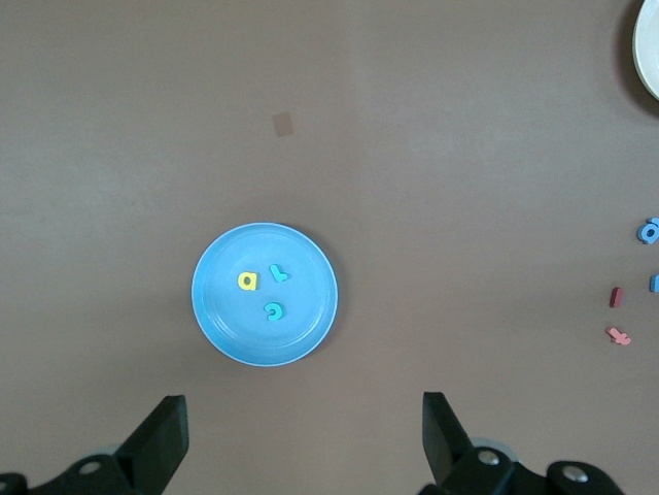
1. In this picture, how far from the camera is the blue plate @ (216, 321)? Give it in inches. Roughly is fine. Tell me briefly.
In camera coordinates, the blue plate @ (216, 321) has a depth of 22in.
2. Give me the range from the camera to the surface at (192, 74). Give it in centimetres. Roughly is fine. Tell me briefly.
The estimated depth of the surface at (192, 74) from the camera is 53cm.
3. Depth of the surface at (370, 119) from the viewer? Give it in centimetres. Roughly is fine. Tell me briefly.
The camera sees the surface at (370, 119) at a depth of 53cm.
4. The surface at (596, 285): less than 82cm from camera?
Yes.
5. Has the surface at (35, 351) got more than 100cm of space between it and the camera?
No.
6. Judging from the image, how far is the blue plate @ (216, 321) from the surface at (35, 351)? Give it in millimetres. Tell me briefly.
distance from the blue plate @ (216, 321) to the surface at (35, 351) is roughly 280mm
